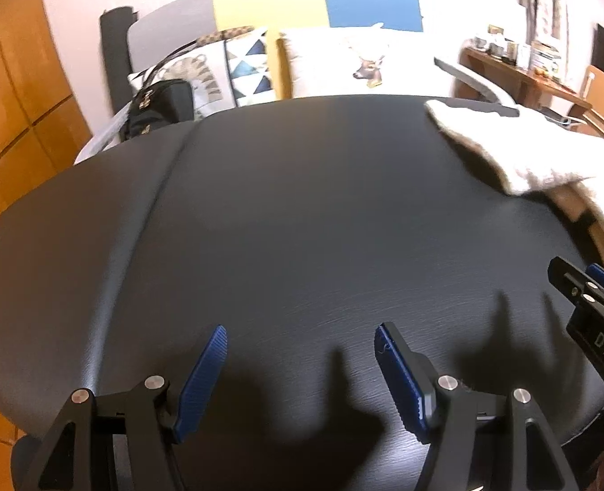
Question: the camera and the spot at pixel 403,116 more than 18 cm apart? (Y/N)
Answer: Y

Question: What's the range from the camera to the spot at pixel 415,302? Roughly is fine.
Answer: 16 cm

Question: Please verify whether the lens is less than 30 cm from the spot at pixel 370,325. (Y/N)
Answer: Y

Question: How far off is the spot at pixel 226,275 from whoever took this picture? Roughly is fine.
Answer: 19 cm

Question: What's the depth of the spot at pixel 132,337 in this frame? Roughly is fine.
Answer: 16 cm

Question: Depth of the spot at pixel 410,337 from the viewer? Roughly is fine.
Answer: 14 cm

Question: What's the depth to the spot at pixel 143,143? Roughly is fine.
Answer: 42 cm

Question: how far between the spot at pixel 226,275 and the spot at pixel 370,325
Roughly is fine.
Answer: 11 cm

